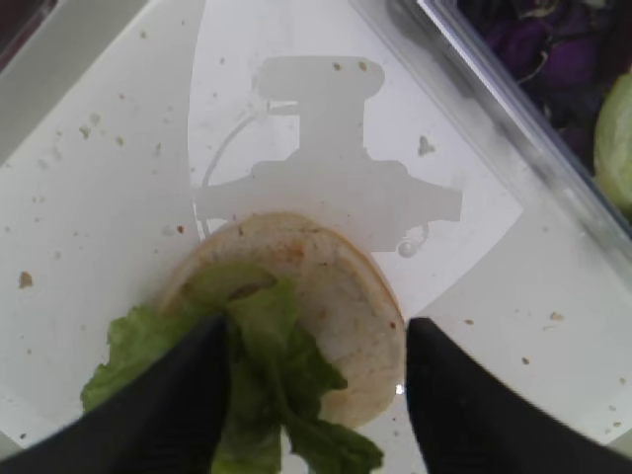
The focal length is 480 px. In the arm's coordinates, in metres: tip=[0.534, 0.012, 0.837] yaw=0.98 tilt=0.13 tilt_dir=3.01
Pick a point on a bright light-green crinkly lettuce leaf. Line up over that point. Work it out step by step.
Bright light-green crinkly lettuce leaf: at (275, 397)
Spot straight below the gripper: (324, 285)
Offset right in the image ≈ -0.011 m
Offset up in the image ≈ -0.014 m
Image right, in the arm's axes = (cos(yaw), sin(yaw)) = (cos(0.98), sin(0.98)) = (0.557, 0.830)
Image up, in the arm's axes = (-sin(yaw), cos(yaw)) = (-0.830, 0.557)
Move = offset right * image right + offset up * image up = -0.011 * (0.557, 0.830) + (-0.014) * (-0.830, 0.557) = (0.005, -0.017) m
New position = tip + move = (0.534, 0.012) + (0.005, -0.017) = (0.539, -0.005) m
Length of the move = sqrt(0.005^2 + (-0.017)^2) = 0.018 m
Already lined up (within 0.02 m)? 0.018 < 0.02, so yes
